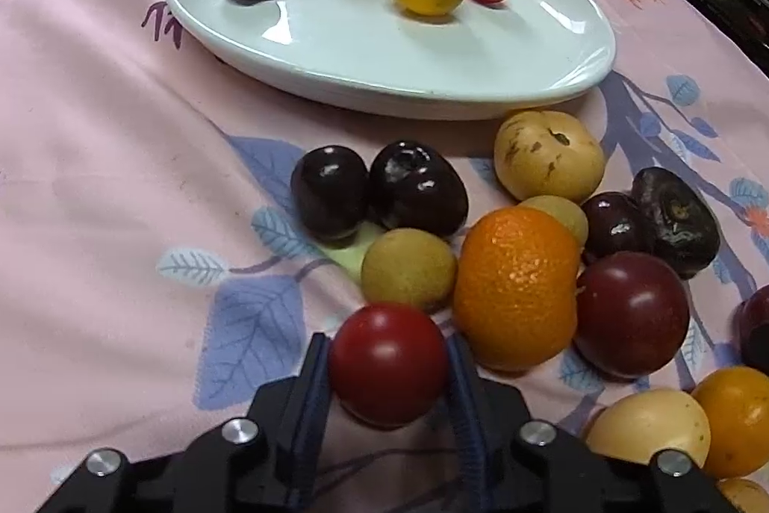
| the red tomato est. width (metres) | 0.031 |
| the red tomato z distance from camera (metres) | 0.102 |
